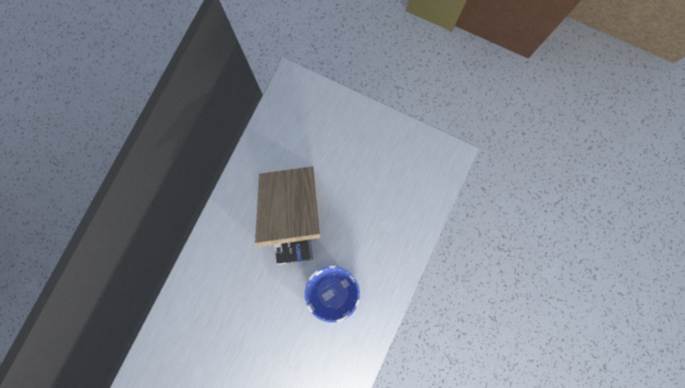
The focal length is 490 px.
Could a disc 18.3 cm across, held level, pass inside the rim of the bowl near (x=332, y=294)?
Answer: nope
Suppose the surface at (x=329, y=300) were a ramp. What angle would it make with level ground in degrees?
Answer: approximately 0°
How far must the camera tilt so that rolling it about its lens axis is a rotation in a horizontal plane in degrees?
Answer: approximately 8°
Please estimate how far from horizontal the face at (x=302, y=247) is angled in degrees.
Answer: approximately 0°
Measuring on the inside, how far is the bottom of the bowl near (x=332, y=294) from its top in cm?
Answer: approximately 5.5 cm
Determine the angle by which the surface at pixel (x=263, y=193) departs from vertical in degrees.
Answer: approximately 46°
